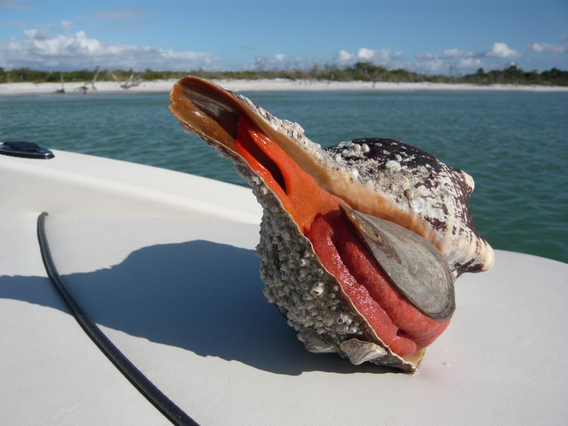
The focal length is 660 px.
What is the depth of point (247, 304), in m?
0.64
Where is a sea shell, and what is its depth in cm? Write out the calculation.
Location: (356, 184)
Opposite edges: (174, 86), (451, 307)
Span in pixels = sqrt((451 - 174)^2 + (307 - 86)^2) = 354 px
Physical span: about 28.0 cm
Depth = focal length * physical span / span in pixels = 660 * 28.0 / 354 = 52.2 cm
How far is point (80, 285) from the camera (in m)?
0.66
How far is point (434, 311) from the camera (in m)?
0.52
